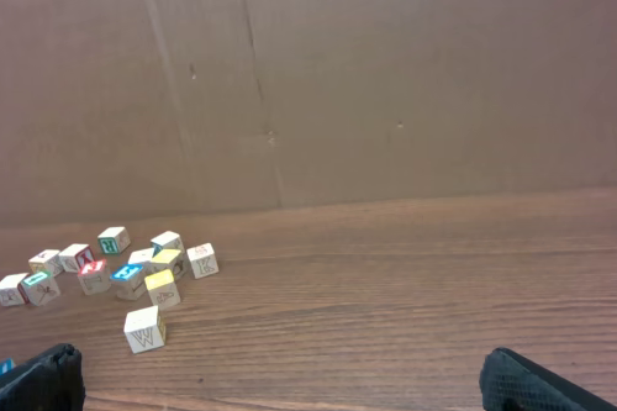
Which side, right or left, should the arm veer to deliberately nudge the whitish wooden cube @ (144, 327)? Left.
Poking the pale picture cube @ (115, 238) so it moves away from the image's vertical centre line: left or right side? Right.
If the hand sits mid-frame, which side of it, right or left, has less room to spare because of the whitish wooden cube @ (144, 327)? Left.
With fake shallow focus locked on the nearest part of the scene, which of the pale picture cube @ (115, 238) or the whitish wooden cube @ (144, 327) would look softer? The pale picture cube.
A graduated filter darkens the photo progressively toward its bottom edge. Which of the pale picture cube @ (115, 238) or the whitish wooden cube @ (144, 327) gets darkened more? The whitish wooden cube.
